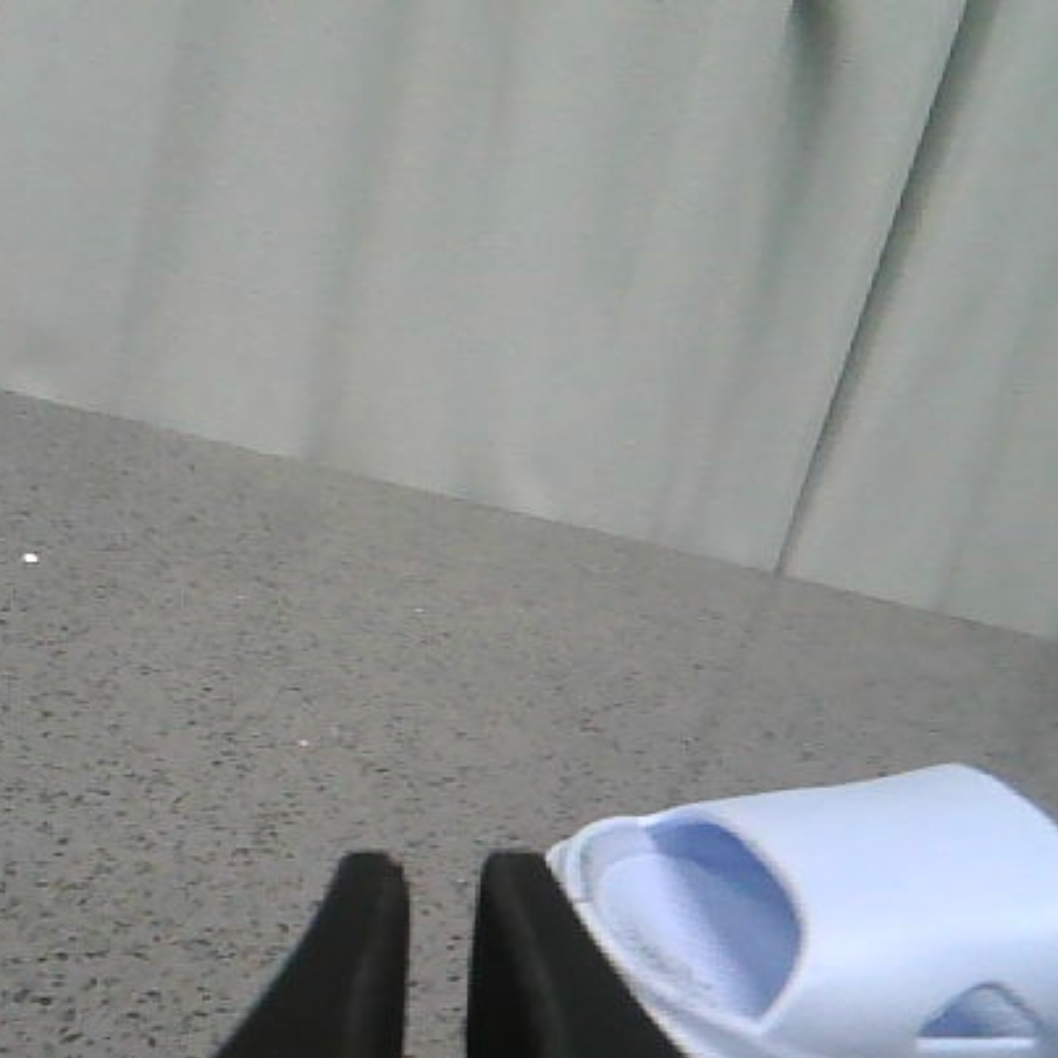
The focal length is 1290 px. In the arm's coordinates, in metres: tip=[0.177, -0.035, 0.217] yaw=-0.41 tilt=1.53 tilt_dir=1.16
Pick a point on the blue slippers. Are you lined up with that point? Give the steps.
Blue slippers: at (920, 959)
Where the gripper would land if lowered vertically: below the image
Offset right in the image ≈ 0.128 m
Offset up in the image ≈ 0.130 m
Image right, in the arm's axes = (cos(yaw), sin(yaw)) = (cos(-0.41), sin(-0.41)) = (0.917, -0.399)
Image up, in the arm's axes = (-sin(yaw), cos(yaw)) = (0.399, 0.917)
Move = offset right · image right + offset up · image up = 0.128 · (0.917, -0.399) + 0.130 · (0.399, 0.917) = (0.169, 0.068) m
Target = tip + move = (0.177, -0.035) + (0.169, 0.068) = (0.346, 0.033) m
Length of the move = √(0.169² + 0.068²) = 0.182 m
Lined up (within 0.02 m)? 0.182 ≥ 0.02, so no
